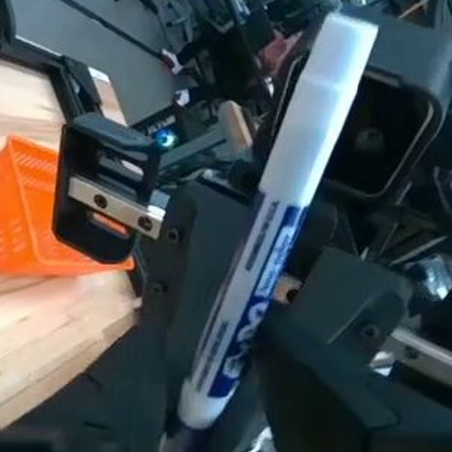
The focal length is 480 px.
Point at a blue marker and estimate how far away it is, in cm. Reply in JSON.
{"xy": [327, 84], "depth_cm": 8.2}
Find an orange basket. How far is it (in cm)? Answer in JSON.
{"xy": [15, 183], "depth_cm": 38.0}
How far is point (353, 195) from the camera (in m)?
0.161
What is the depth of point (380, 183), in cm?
16.0
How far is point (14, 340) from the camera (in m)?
0.390
